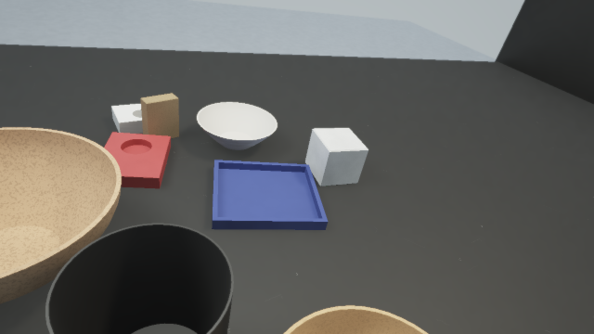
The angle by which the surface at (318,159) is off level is 90 deg.
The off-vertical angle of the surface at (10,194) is 44 deg.
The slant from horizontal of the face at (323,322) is 83 deg.
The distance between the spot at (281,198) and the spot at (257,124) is 5.9 inches.
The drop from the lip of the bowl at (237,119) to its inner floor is 1.3 inches.
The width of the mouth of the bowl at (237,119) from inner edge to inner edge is 4.1 inches.
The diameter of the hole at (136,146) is 1.4 inches.
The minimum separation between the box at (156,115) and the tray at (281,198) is 3.3 inches.
